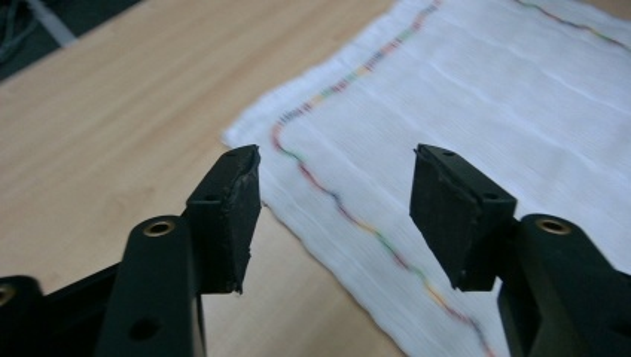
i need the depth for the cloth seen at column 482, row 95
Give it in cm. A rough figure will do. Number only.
22
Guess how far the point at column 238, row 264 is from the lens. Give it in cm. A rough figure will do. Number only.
9
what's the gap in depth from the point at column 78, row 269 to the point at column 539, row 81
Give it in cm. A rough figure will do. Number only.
4
